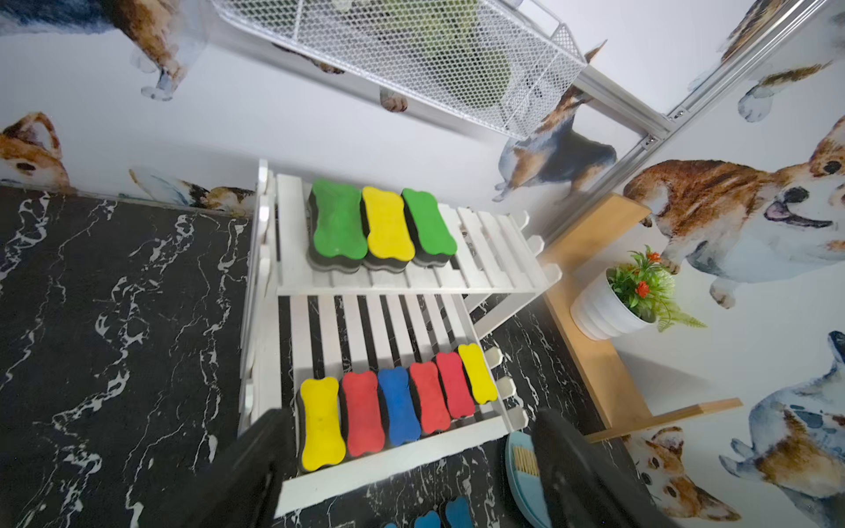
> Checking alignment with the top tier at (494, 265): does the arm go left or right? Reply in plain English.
To center on the top tier at (494, 265), the arm must translate right.
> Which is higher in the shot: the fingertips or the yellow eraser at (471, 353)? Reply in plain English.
In the shot, the yellow eraser at (471, 353) appears higher than the fingertips.
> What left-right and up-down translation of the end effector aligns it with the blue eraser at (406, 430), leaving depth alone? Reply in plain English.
The end effector points straight at the blue eraser at (406, 430) after shifting 0.7 centimeters left and 18.7 centimeters down.
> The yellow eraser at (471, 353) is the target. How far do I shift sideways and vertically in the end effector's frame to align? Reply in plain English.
To line the gripper up with the yellow eraser at (471, 353) in its own frame, it should move 7.5 centimeters right and 19.0 centimeters down.
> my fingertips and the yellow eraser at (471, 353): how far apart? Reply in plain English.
The gap from the gripper tips to the yellow eraser at (471, 353) is around 30.8 centimeters.
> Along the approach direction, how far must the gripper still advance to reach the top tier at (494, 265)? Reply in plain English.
In the gripper's forward direction, the gap from the tips to the top tier at (494, 265) measures 20.3 centimeters.
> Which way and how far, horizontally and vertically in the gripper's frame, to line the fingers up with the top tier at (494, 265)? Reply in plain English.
To line the gripper up with the top tier at (494, 265) in its own frame, it should move 8.2 centimeters right and 5.4 centimeters down.
